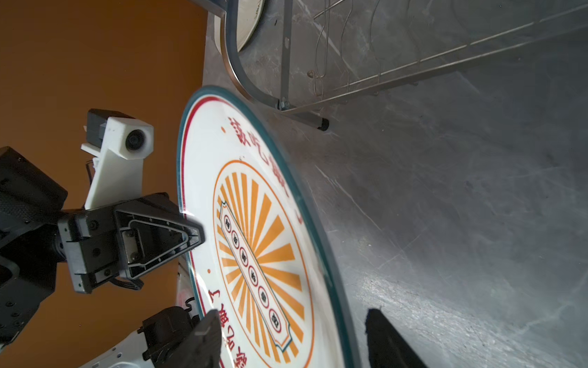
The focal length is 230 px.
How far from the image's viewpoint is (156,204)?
22.5 cm

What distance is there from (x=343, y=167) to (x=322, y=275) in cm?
24.1

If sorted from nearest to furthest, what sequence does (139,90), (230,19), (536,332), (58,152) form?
(536,332), (230,19), (58,152), (139,90)

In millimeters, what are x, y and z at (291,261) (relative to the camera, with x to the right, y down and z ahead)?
(-1, 34, 110)

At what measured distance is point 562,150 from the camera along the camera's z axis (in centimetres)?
16.6

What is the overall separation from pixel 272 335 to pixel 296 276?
5.6 cm

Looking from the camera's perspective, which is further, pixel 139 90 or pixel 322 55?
pixel 139 90

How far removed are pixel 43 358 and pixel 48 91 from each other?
1.889 ft

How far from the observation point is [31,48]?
1.569 ft

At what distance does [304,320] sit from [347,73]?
0.912 ft

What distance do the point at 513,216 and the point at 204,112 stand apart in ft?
0.779

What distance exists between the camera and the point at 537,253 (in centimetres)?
17.3

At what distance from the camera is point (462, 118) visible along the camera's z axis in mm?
210

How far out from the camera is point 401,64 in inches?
9.89

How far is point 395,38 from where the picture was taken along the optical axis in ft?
0.843

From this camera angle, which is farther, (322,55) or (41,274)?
(322,55)

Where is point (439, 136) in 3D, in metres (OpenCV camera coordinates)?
(0.138, -0.041, 0.222)

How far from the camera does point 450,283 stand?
0.210 m

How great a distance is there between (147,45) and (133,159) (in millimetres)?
540

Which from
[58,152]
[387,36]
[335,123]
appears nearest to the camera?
[387,36]

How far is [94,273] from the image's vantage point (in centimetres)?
19.9

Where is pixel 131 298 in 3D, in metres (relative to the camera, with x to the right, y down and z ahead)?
(-0.452, 0.299, 0.647)

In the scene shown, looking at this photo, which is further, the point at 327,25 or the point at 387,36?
the point at 327,25
